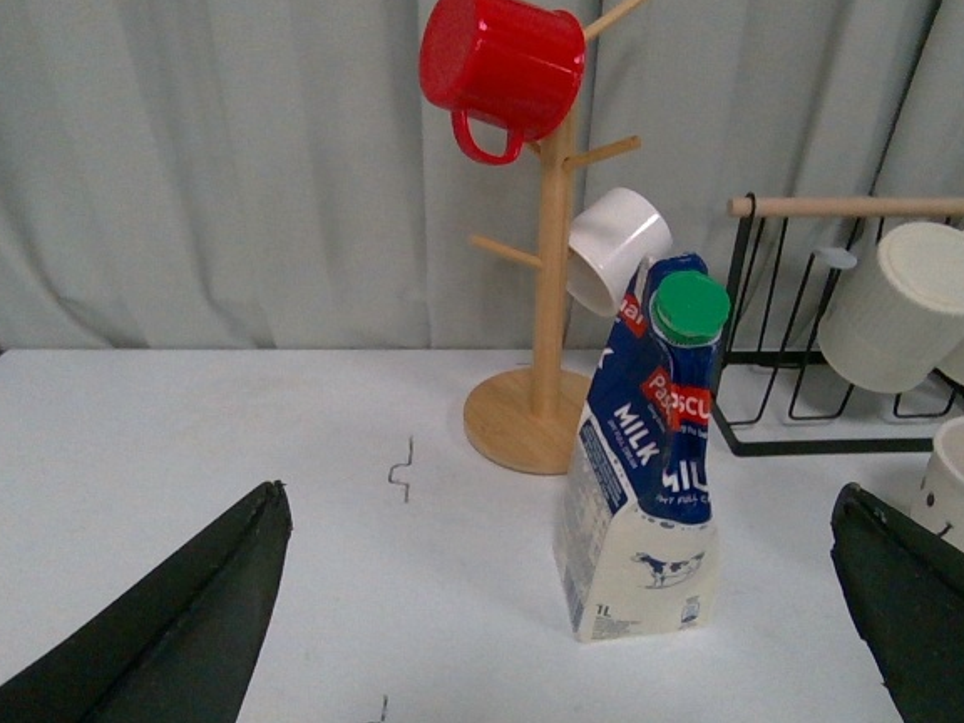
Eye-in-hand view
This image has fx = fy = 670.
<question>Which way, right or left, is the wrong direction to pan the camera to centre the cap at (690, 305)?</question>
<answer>left</answer>
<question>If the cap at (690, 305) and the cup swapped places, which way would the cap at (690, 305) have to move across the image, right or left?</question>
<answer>left</answer>
